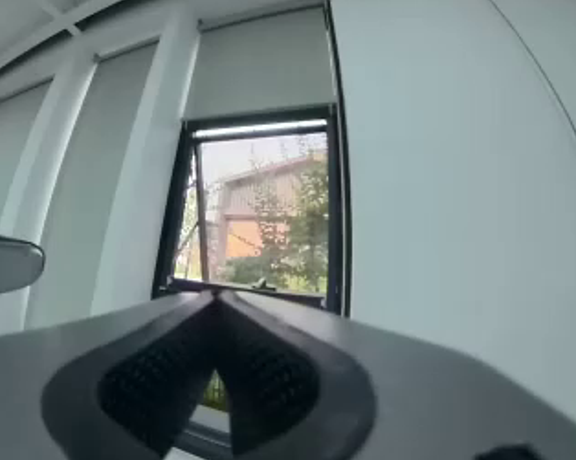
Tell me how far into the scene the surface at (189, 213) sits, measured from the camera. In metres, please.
about 1.217 metres
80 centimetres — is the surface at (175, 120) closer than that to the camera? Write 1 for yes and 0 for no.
0
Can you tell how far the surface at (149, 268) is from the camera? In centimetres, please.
about 106.2 centimetres
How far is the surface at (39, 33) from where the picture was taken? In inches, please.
about 47.1 inches
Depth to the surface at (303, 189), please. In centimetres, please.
about 118.7 centimetres
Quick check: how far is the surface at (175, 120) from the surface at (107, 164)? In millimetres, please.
about 468 millimetres
